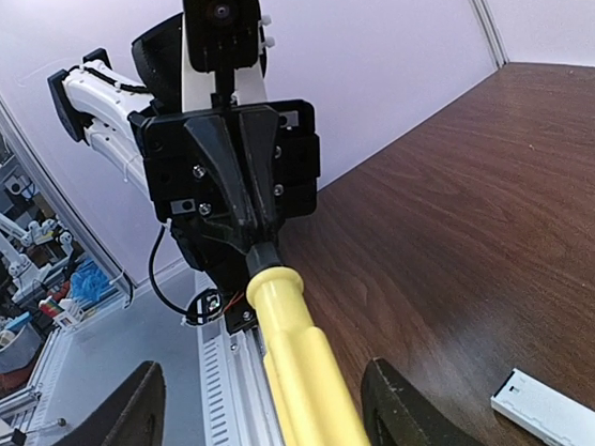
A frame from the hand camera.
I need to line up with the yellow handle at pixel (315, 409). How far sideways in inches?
right: 0.4
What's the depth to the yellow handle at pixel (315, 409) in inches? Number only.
2.7
